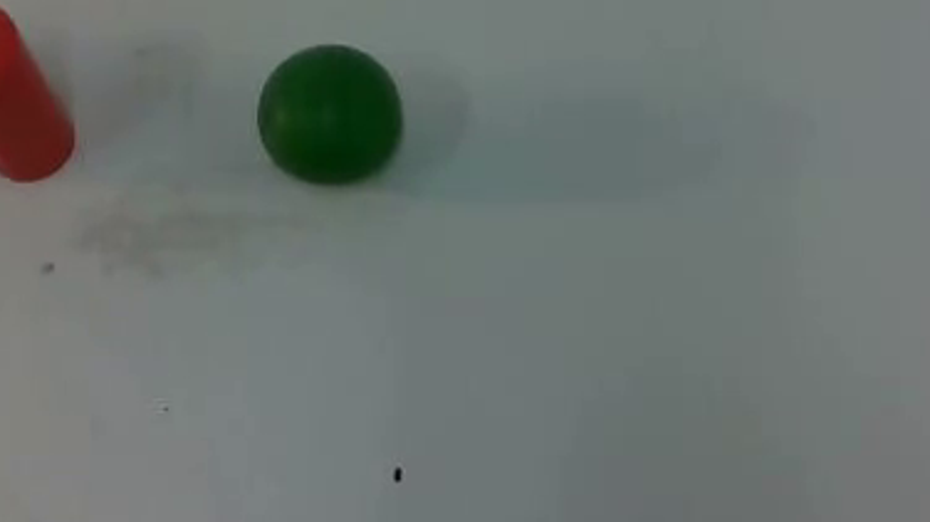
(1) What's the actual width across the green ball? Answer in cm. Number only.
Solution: 4.4
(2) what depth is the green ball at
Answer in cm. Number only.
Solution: 45.2
